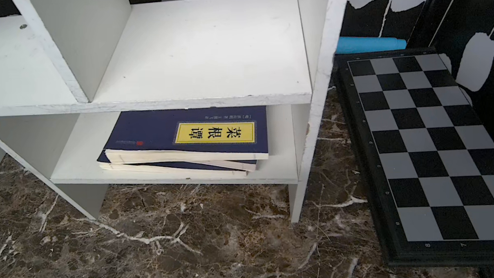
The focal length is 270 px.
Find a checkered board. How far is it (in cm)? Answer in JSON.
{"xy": [458, 214], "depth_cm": 34.4}
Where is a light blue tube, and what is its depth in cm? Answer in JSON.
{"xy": [352, 44], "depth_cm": 58.8}
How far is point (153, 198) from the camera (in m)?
0.451
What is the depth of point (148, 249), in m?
0.404
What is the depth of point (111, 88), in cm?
24.2
